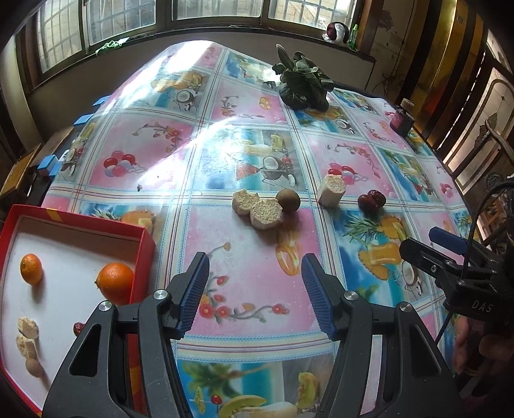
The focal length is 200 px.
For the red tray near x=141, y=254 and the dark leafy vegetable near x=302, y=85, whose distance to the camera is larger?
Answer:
The dark leafy vegetable.
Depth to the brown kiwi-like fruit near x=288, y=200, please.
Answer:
Approximately 18.9 cm.
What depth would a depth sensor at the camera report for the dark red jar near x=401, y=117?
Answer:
Approximately 34.3 cm.
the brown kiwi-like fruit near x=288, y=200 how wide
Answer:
Approximately 2.1 cm.
